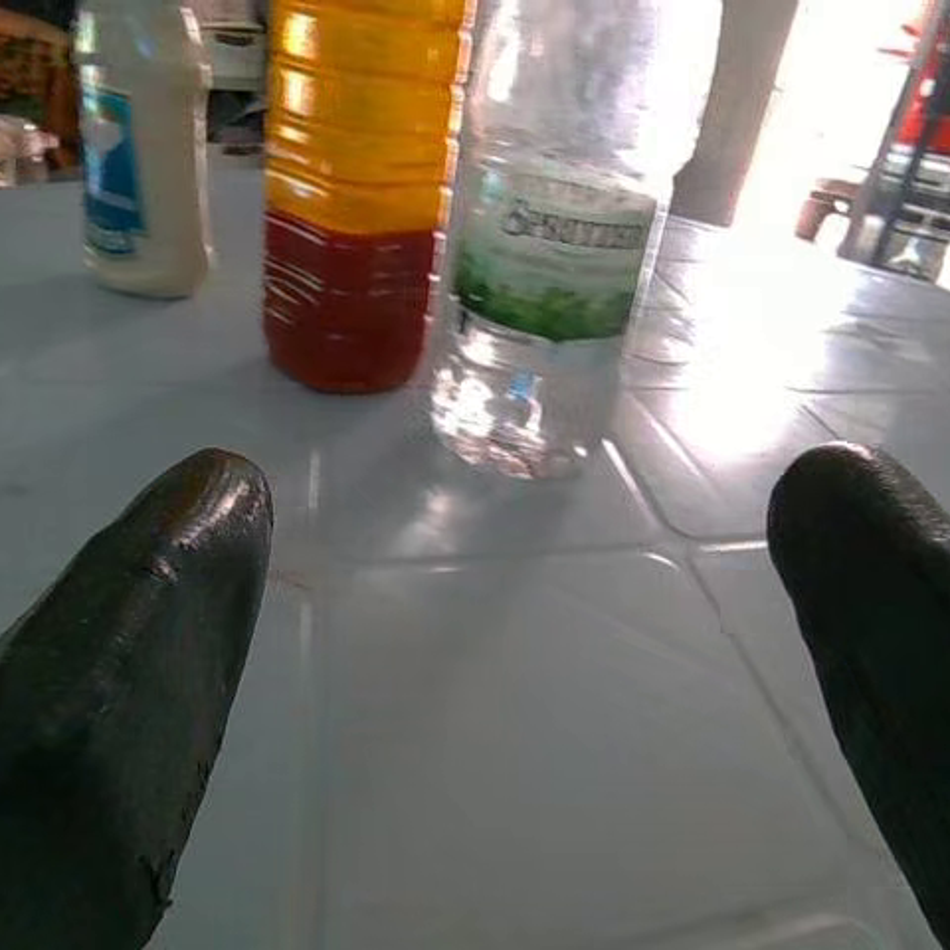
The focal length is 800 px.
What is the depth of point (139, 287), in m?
0.340
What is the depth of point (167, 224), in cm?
33.2
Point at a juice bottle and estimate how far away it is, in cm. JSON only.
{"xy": [363, 189], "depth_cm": 25.9}
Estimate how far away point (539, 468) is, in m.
0.253
